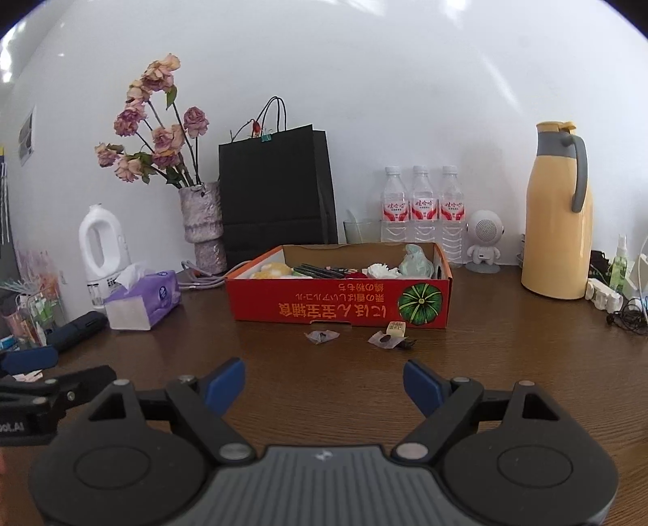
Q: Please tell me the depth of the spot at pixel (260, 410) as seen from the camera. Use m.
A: 0.272 m
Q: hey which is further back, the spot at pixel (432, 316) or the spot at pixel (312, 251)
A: the spot at pixel (312, 251)
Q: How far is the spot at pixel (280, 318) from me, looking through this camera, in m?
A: 0.446 m
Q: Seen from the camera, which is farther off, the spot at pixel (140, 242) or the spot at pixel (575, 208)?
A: the spot at pixel (140, 242)
